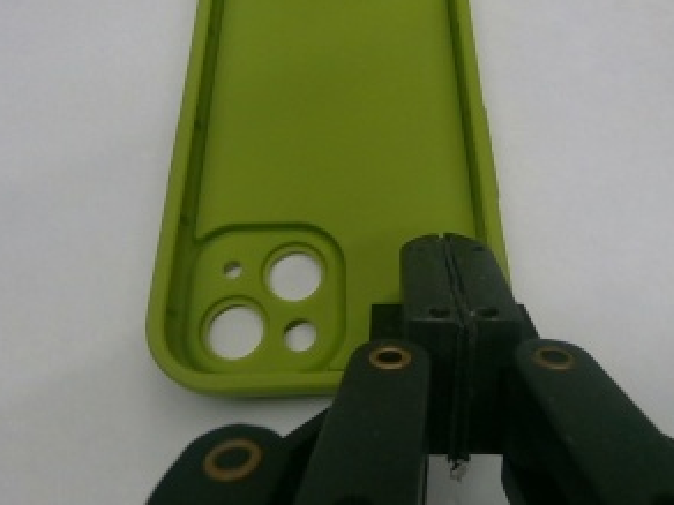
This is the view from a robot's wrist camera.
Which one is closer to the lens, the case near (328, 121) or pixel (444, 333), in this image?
pixel (444, 333)

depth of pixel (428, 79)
roughly 14.3 cm

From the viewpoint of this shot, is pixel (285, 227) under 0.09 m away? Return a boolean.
false

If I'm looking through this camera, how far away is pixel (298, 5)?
roughly 15.9 cm

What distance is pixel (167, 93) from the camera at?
roughly 14.8 cm

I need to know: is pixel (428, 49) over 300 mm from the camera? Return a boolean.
false

